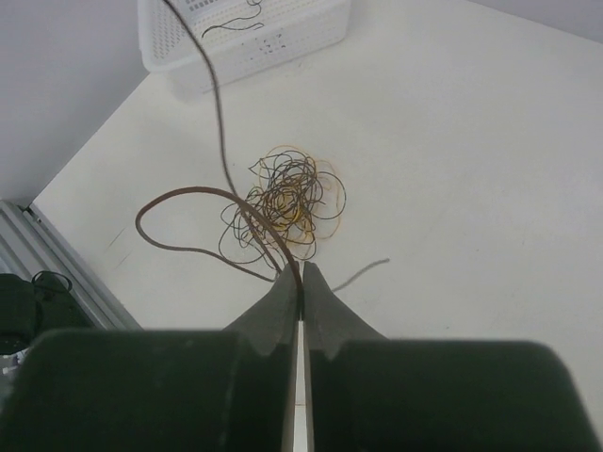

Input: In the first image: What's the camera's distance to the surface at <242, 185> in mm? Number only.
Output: 573
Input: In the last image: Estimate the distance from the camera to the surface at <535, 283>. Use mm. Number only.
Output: 436
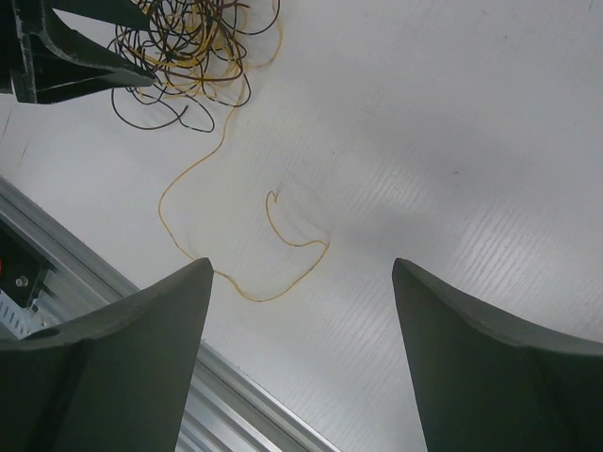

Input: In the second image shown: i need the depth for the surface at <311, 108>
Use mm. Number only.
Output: 332
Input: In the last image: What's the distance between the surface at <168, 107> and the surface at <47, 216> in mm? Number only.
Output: 212
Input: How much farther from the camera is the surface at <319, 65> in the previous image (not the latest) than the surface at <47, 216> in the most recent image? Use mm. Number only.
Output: 180
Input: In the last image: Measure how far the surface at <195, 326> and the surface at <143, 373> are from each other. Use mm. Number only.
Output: 42
